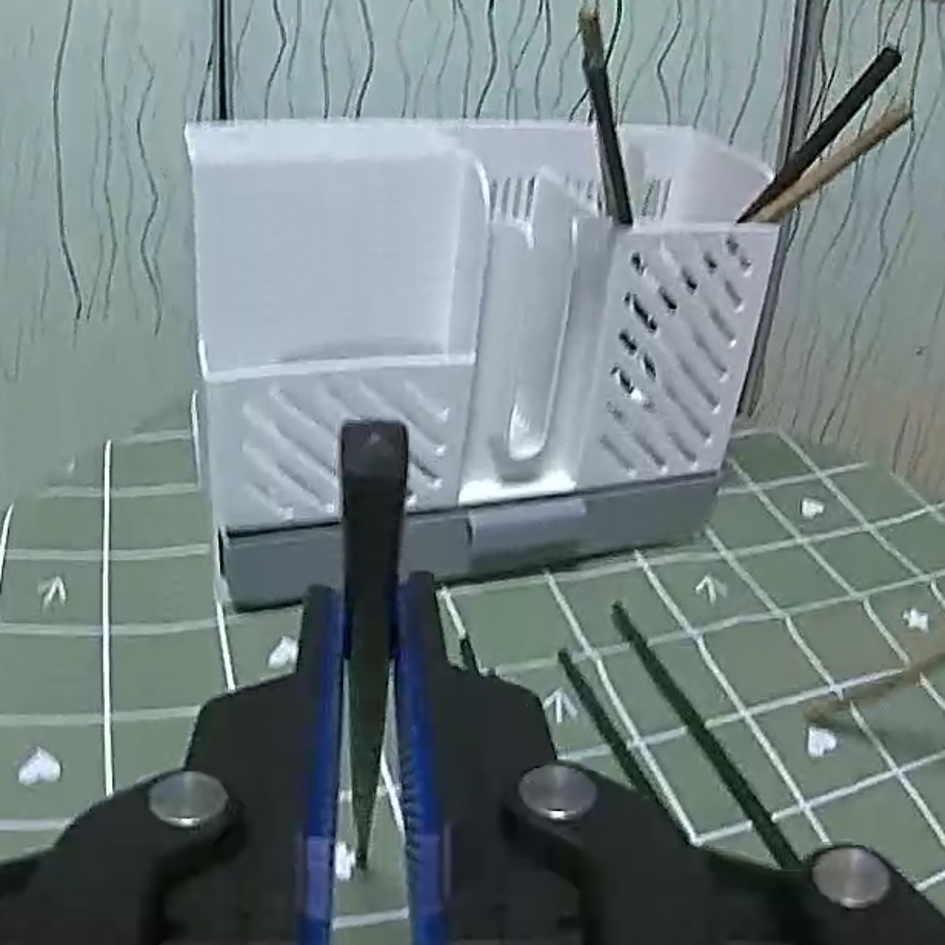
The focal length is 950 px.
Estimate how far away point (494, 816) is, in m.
0.077
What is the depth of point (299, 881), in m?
0.073
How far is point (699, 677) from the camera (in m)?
0.357
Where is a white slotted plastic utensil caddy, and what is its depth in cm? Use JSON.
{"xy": [450, 280], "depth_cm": 36.0}
